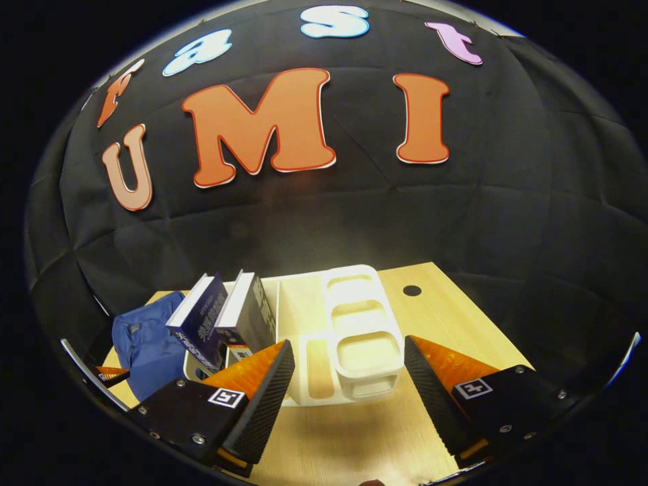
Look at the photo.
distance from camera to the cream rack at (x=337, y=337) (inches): 11.3
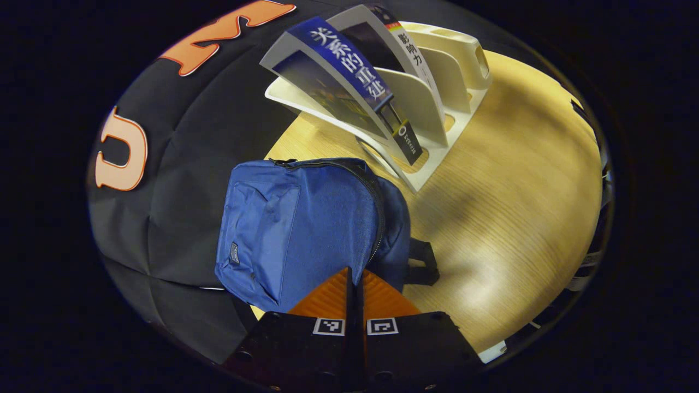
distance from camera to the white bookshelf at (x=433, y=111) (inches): 6.4
